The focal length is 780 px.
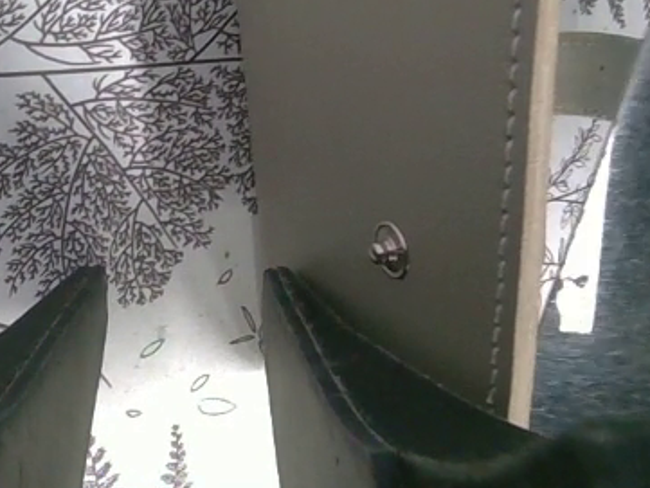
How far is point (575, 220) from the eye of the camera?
23.2cm

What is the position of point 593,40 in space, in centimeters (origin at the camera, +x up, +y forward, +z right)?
(5.3, 21.2, 6.9)

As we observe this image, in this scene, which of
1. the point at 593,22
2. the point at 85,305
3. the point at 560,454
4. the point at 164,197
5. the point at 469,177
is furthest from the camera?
the point at 593,22

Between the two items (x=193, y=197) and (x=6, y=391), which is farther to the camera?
(x=193, y=197)

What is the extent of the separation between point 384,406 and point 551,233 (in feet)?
0.504

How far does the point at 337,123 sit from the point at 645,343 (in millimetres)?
54

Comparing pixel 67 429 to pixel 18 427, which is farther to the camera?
pixel 67 429

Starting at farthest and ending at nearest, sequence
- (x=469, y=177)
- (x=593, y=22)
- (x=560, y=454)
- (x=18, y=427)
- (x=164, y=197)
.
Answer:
(x=593, y=22)
(x=164, y=197)
(x=469, y=177)
(x=18, y=427)
(x=560, y=454)

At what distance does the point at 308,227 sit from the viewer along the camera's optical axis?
14.1 centimetres

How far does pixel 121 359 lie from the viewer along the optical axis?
0.157m

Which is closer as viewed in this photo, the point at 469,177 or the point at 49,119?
the point at 469,177

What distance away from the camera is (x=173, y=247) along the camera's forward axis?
0.513ft

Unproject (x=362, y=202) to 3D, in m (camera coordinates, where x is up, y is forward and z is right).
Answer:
(0.007, 0.123, 0.005)

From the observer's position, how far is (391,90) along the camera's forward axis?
10.9 centimetres

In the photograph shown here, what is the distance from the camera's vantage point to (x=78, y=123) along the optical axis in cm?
13.6

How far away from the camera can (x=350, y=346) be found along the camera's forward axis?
10.5 centimetres

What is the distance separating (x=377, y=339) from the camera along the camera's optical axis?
0.423 feet

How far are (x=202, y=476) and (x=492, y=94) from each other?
120 mm

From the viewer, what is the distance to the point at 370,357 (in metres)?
0.101

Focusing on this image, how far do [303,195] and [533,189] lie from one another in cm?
5.4

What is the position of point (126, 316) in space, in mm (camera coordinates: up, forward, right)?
(-15, 154, -40)

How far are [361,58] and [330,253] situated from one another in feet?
0.122
